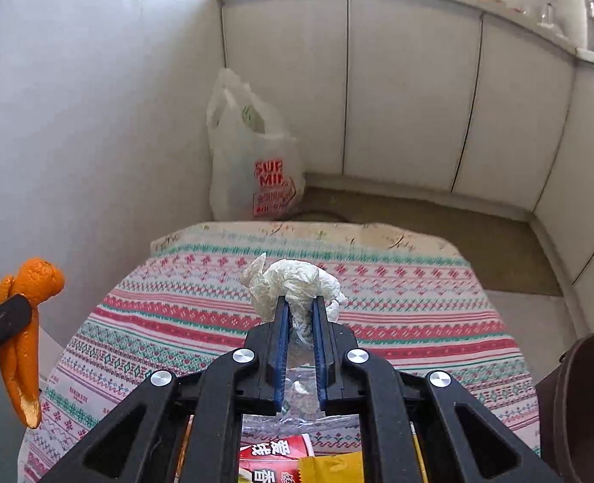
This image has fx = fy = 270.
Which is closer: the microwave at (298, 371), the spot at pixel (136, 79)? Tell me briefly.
This photo doesn't show any microwave.
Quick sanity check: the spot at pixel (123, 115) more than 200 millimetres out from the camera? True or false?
True
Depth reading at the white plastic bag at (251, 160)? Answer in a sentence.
The camera's distance to the white plastic bag at (251, 160) comes out to 705 millimetres.
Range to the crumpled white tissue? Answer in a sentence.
From the lens, the crumpled white tissue is about 119 millimetres away.
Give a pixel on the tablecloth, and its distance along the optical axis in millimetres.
(410, 316), 300 millimetres
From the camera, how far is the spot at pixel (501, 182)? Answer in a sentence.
The spot at pixel (501, 182) lies at roughly 723 millimetres from the camera.
